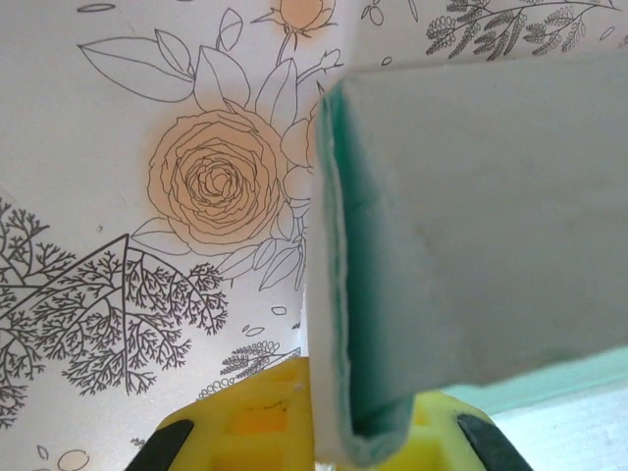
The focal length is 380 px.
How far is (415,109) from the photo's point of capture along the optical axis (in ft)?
0.408

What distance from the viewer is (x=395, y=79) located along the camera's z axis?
4.94 inches

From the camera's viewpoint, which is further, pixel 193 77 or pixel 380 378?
pixel 193 77

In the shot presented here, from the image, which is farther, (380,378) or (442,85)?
(442,85)

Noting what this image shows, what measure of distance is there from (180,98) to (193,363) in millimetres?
78

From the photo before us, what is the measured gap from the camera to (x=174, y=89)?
9.8 centimetres

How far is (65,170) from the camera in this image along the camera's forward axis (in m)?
0.092

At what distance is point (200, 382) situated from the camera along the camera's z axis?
4.75 inches

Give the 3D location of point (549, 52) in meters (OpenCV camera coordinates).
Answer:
(0.096, -0.076, 0.156)

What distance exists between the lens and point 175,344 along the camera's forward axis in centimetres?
11.4

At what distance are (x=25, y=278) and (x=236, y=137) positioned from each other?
2.52 inches

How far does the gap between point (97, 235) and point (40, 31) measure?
4.8cm

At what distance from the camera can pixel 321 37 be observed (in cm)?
11.2

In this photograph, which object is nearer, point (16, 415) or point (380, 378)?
point (380, 378)

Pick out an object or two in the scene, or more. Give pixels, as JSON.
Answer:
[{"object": "paper box", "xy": [462, 225]}]

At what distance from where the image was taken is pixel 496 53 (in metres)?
0.143

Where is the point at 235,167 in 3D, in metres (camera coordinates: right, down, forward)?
(-0.024, -0.020, 0.110)
